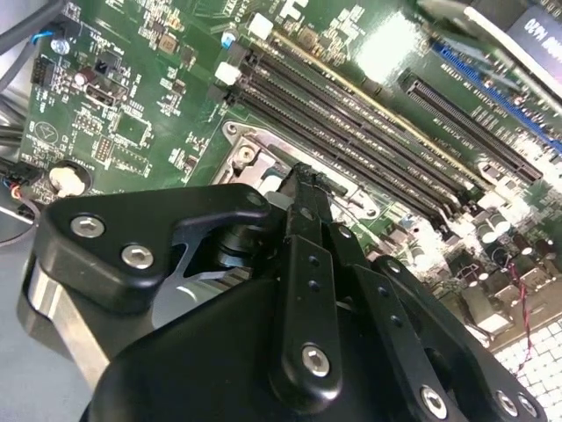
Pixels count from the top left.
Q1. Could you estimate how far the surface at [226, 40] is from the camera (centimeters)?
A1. 15.0 centimeters

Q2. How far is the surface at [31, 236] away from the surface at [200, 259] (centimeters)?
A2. 16.6 centimeters

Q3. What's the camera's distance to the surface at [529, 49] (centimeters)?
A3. 9.1 centimeters

